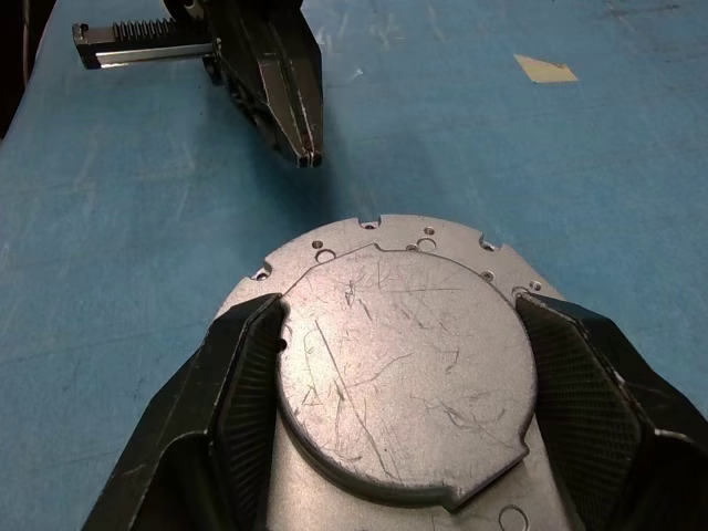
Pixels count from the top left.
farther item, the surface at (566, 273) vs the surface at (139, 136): the surface at (139, 136)
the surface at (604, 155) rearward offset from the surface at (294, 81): 5.9 cm
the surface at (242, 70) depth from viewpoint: 12.8 cm
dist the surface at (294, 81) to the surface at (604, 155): 13.6 cm
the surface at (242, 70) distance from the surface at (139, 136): 9.5 cm
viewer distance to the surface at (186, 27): 15.7 cm
